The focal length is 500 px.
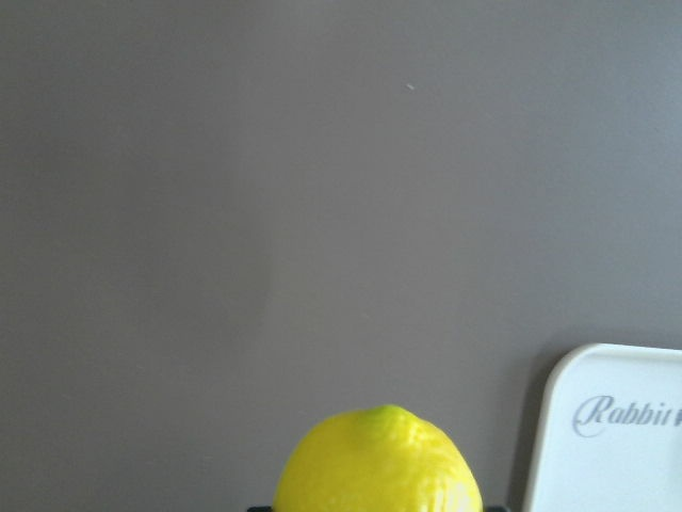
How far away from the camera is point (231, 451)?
0.270 meters

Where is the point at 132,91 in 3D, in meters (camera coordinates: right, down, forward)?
(-0.104, -0.083, 0.246)

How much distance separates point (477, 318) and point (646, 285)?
0.120m

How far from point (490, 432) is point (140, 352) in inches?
8.24

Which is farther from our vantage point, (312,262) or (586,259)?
(586,259)

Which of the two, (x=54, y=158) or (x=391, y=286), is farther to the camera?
(x=391, y=286)

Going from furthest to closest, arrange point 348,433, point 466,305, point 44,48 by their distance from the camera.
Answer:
1. point 466,305
2. point 44,48
3. point 348,433

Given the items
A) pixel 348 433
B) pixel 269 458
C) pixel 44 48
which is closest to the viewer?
pixel 348 433

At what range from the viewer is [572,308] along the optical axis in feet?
1.019

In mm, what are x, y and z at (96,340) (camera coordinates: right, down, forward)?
(-124, 41, 251)

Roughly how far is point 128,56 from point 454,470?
235 millimetres

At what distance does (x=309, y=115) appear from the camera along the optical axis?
0.265 meters

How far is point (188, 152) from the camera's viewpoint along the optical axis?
253mm

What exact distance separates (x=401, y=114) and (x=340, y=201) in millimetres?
59

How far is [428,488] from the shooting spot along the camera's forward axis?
12.9cm

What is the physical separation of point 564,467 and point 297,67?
29.2 cm

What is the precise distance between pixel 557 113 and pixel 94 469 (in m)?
0.325

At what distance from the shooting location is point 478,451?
0.994ft

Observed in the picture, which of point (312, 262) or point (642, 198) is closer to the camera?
point (312, 262)

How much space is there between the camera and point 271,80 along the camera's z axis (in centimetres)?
26.0

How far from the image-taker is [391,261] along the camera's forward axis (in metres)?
0.281

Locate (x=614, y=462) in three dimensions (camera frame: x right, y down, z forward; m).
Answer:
(0.179, 0.134, 0.324)

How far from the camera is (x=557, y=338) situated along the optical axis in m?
0.309
